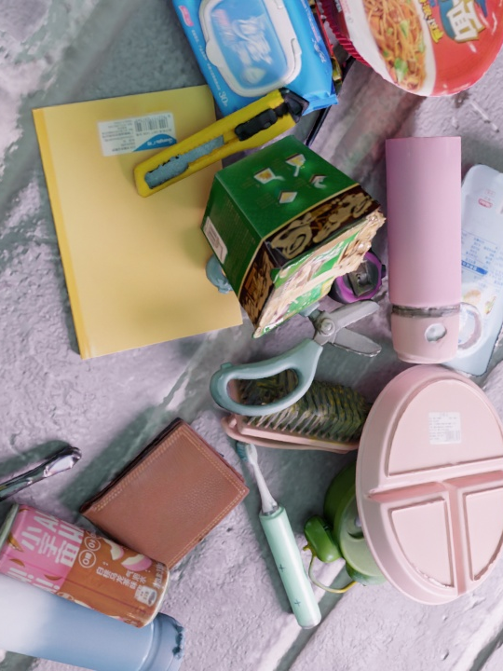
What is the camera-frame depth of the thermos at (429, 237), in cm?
76.5
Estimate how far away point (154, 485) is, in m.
0.756
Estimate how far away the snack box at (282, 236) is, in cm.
67.9
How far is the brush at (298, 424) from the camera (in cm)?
78.7
